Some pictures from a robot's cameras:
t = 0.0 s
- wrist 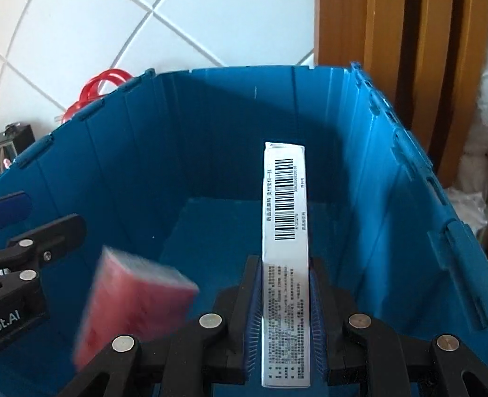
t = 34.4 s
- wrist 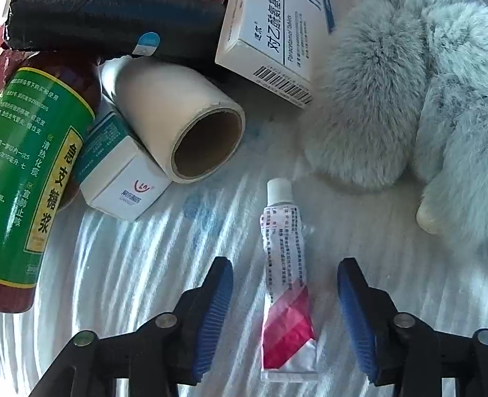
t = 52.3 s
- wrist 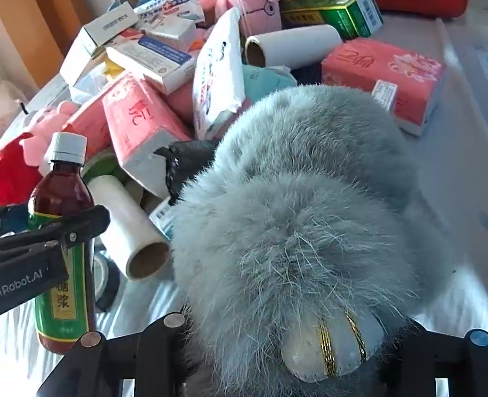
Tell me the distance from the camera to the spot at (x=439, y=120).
24.4 cm

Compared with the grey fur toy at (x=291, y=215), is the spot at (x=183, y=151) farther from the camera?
yes

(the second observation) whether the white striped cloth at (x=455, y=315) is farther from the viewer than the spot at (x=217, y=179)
no

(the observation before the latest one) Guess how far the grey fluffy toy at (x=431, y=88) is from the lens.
9.1 cm

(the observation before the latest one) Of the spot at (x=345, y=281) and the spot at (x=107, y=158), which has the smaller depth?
the spot at (x=345, y=281)

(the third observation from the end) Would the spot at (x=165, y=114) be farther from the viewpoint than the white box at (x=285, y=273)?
yes

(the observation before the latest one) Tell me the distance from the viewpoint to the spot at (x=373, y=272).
11.7 cm

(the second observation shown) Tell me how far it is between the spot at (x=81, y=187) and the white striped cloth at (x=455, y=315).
18.5 cm

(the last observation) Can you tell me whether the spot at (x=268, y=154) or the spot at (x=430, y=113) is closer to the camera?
the spot at (x=268, y=154)

